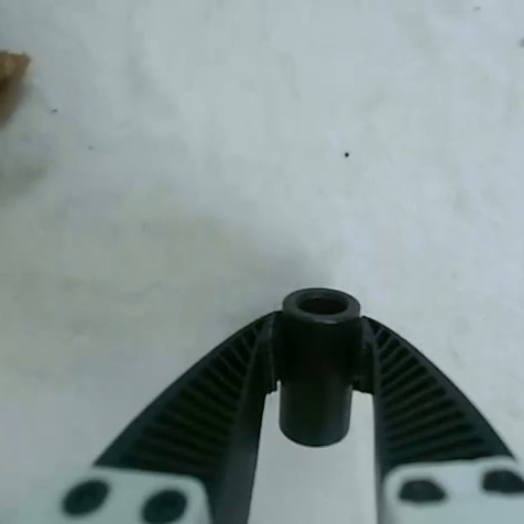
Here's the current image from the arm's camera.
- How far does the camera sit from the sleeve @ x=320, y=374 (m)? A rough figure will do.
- 0.12m.
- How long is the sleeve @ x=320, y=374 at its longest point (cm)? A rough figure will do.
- 4cm.
